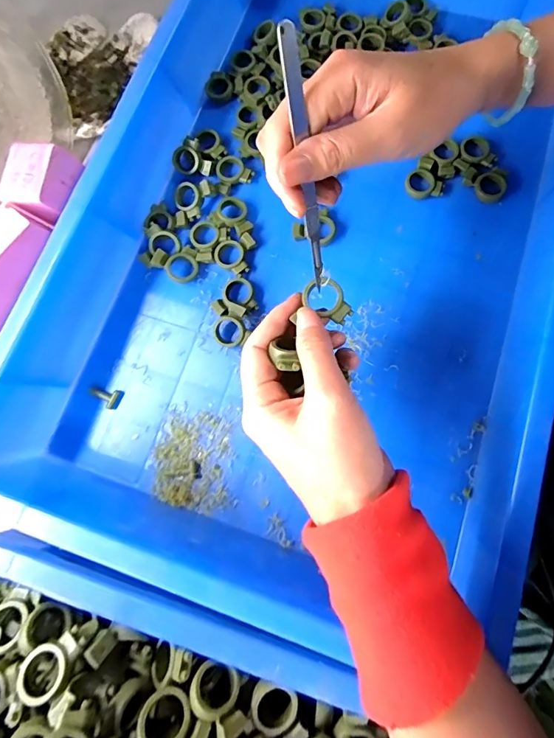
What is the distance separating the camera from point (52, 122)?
1.282ft

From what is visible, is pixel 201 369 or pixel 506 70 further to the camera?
pixel 201 369

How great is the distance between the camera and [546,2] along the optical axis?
0.973 ft

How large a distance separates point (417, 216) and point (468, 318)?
0.330ft

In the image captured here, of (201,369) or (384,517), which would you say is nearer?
(384,517)

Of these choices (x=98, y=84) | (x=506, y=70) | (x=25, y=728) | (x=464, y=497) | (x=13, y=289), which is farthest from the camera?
(x=98, y=84)

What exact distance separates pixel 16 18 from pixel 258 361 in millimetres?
358

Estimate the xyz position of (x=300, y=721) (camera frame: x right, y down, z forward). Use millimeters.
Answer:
(22, 195, 287)

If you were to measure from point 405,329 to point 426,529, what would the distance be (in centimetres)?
16.0

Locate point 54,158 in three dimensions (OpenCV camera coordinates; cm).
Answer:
(-17.9, -18.3, 35.7)

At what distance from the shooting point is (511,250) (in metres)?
0.321

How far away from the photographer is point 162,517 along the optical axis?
35.0 centimetres

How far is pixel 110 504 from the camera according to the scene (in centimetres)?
35.0

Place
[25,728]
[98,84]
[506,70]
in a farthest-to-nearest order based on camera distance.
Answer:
1. [98,84]
2. [25,728]
3. [506,70]

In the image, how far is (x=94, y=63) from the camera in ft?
1.378

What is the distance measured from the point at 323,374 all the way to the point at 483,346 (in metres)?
0.172

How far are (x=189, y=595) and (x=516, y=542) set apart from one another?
0.198 meters

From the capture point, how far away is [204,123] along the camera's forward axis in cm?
39.4

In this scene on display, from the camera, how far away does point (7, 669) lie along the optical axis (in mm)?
322

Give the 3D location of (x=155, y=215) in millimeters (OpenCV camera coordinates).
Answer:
(-106, -148, 389)

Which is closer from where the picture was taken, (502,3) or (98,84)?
(502,3)

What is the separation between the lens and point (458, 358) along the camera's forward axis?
328 millimetres

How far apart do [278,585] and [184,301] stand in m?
0.229
